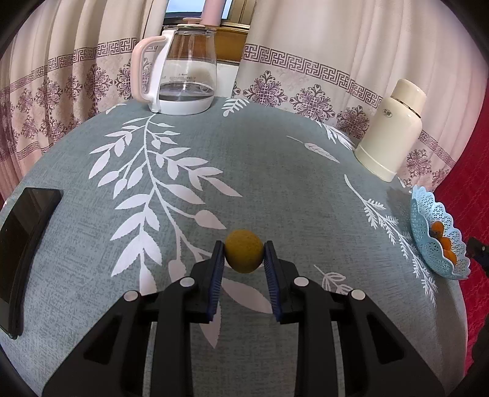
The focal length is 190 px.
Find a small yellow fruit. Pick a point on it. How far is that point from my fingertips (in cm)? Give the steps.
Where the fingertips would meet: at (242, 249), depth ≈ 13.1 cm
Small yellow fruit: at (243, 247), depth ≈ 11.1 cm
Forward = object depth − fingertip depth = 11.1 − 13.1 = -2.0 cm
Right of the fingertips ≈ 0.1 cm
Down from the fingertips ≈ -0.6 cm
Straight-line distance = √(forward² + right² + down²) = √((-2.0)² + 0.1² + (-0.6)²) = 2.1 cm
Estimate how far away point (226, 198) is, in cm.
19.0
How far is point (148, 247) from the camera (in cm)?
13.1
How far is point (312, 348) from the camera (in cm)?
4.2
